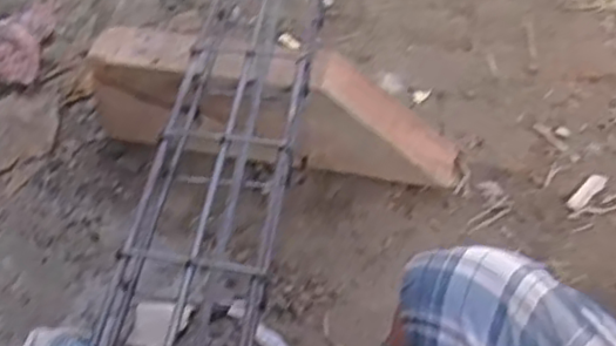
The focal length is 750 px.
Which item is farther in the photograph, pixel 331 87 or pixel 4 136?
pixel 4 136

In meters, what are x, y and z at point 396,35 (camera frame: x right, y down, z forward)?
(0.136, -0.214, 1.199)

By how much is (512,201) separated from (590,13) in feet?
1.342

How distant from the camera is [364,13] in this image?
4.021 feet

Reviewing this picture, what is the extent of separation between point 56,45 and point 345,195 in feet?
1.762

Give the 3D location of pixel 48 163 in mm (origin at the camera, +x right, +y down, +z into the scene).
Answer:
(-361, -13, 1024)

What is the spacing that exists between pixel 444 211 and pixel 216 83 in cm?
34.0

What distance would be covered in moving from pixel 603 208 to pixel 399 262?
0.897 ft

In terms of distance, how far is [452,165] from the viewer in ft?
3.328

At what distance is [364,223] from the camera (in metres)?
0.988

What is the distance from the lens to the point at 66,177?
1000mm

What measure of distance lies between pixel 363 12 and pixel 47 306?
67.3 centimetres

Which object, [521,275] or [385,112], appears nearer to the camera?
[521,275]

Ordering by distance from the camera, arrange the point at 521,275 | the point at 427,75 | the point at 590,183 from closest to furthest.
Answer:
1. the point at 521,275
2. the point at 590,183
3. the point at 427,75

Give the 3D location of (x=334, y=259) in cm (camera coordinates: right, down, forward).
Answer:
(3.4, 11.1, 95.7)

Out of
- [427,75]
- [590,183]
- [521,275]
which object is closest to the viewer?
[521,275]

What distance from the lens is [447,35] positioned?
3.890 ft

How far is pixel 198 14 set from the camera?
1211 millimetres

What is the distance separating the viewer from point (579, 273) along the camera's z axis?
0.934m

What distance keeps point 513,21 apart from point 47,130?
73.1 cm

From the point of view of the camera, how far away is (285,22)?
118.9 cm

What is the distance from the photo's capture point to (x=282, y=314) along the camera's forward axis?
897 mm

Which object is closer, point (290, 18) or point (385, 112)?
point (385, 112)
